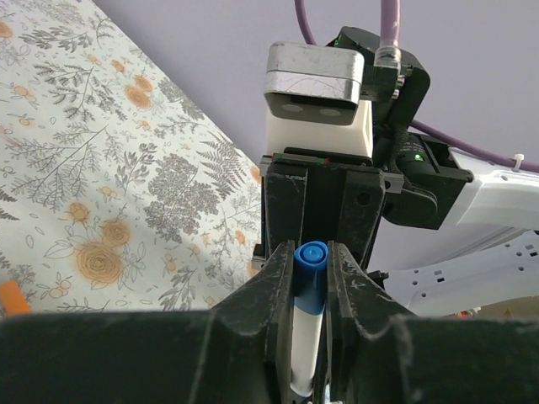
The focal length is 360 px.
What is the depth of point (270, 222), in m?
0.191
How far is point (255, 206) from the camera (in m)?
0.611
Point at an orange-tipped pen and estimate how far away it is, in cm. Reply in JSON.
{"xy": [9, 294], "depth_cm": 26.3}
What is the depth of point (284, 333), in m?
0.078
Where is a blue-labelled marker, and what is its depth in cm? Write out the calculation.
Location: (312, 252)
Opposite edges: (309, 313), (311, 241)
Apparent size = sqrt((311 - 309)^2 + (313 - 241)^2) = 72 px
Real size ≈ 2.7 cm
Depth = focal length * real size / apparent size = 360 * 2.7 / 72 = 13.5 cm
